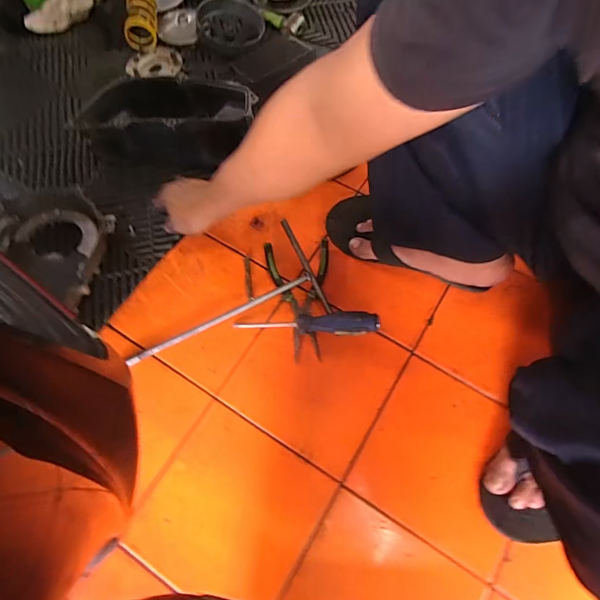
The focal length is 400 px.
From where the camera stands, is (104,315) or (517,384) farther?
(104,315)

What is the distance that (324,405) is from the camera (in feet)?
1.77

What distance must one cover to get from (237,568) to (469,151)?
51.4 cm

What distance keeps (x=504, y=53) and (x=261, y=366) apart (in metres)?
0.44

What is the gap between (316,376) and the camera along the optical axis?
55.2 centimetres

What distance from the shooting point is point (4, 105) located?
2.639ft

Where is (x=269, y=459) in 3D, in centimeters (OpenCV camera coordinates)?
(-3.9, 20.6, 51.4)

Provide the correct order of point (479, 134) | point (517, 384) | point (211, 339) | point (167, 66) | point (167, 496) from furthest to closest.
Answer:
point (167, 66), point (211, 339), point (167, 496), point (479, 134), point (517, 384)

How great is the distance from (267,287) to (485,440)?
1.185 feet

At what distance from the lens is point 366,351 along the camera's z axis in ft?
1.85

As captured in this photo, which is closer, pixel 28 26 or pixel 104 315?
pixel 104 315

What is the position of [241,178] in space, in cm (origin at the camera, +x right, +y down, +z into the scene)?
(-6.4, -13.3, 43.6)

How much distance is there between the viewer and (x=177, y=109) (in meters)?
0.65

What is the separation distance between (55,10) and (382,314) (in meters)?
0.90

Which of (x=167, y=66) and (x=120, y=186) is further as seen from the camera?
(x=167, y=66)

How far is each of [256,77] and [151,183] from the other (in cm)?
27.3

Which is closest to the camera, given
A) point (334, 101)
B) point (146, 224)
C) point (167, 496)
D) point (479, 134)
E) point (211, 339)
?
point (334, 101)

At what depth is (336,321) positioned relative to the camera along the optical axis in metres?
0.53

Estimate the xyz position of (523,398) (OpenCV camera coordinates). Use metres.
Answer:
(0.141, 0.062, 0.250)

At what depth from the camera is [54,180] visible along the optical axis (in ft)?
2.33

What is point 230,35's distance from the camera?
794 mm

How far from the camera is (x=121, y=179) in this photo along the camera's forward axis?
26.83 inches

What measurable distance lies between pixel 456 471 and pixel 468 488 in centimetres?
2.3
